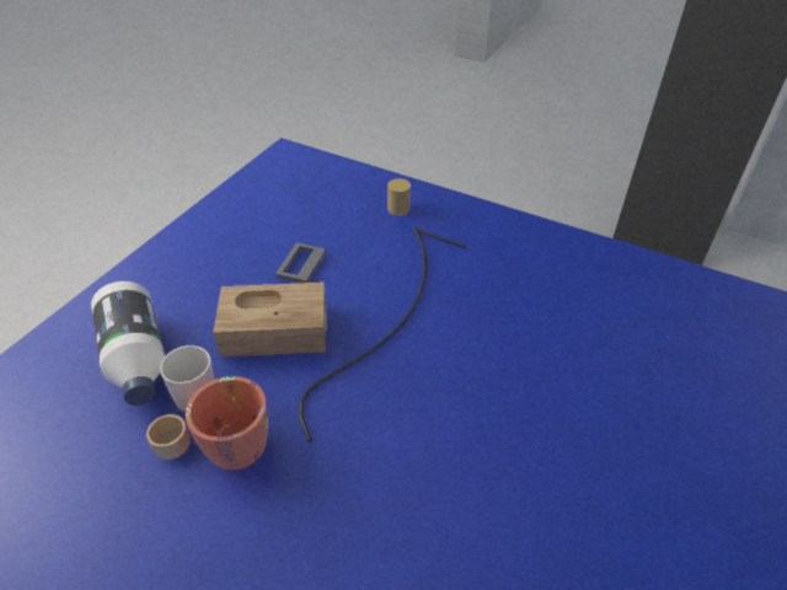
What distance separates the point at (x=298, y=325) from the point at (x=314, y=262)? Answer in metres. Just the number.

0.148

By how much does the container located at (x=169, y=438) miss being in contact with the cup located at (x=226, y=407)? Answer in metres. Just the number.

0.013

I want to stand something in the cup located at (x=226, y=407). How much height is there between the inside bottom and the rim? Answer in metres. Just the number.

0.060

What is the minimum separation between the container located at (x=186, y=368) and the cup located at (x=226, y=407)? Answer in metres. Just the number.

0.018

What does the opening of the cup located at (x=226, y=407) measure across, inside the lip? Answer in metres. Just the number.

0.066

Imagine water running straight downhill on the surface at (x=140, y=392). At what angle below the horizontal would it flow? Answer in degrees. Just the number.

89

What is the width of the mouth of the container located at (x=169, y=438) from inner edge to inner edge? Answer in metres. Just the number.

0.033

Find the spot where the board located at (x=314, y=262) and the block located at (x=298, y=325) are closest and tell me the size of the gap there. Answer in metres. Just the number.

0.041

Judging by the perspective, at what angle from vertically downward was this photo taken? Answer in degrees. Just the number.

46

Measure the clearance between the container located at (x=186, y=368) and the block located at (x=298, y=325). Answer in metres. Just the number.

0.034

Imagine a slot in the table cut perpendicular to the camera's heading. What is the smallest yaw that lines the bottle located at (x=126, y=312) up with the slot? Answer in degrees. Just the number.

66

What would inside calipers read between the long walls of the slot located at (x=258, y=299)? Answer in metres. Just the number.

0.029

